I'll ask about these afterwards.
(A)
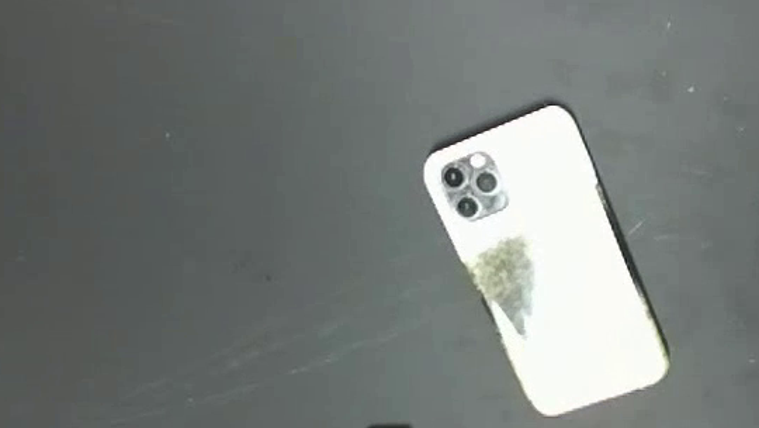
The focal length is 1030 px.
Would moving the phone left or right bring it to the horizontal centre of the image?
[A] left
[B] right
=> A
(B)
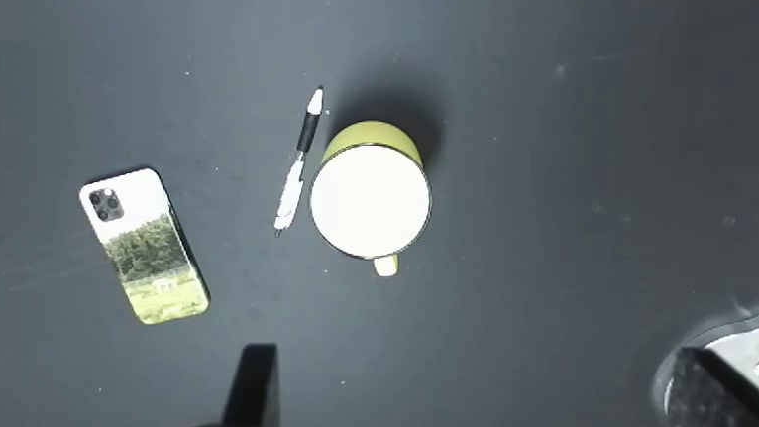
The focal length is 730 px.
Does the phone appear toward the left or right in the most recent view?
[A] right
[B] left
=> B
